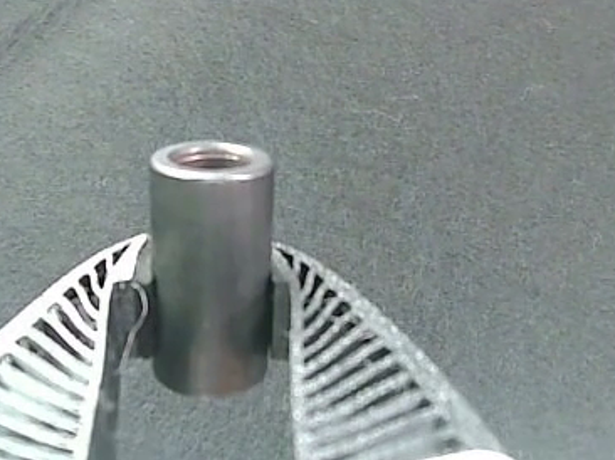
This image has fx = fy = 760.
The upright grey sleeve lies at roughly 12cm from the camera.
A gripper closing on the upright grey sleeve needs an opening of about 2cm.
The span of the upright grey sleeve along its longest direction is 4cm.
